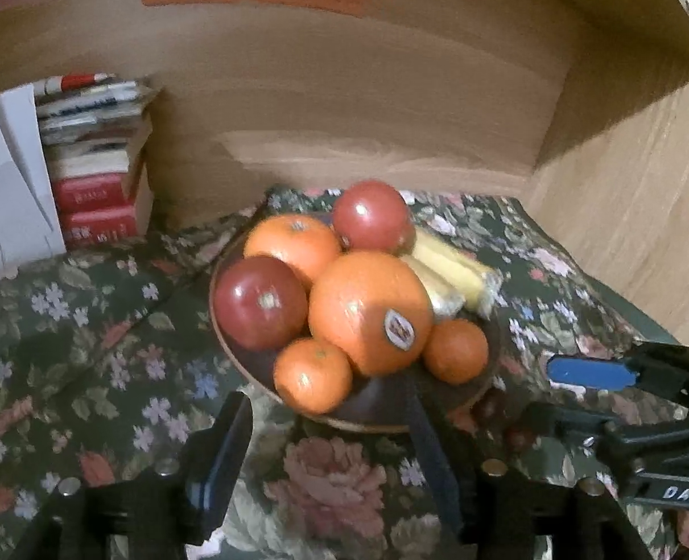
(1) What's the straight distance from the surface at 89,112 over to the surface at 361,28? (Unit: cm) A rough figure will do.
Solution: 25 cm
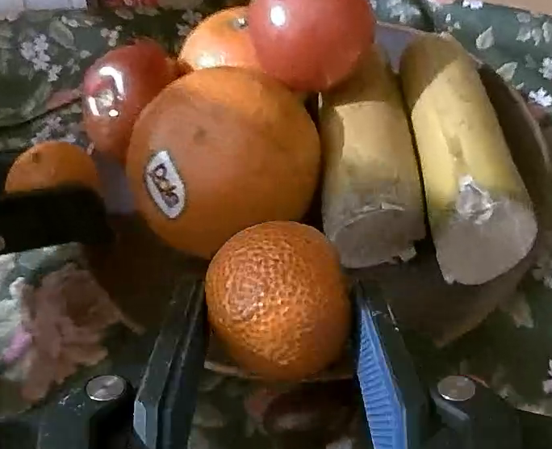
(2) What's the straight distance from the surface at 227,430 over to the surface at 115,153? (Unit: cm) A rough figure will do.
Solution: 12 cm
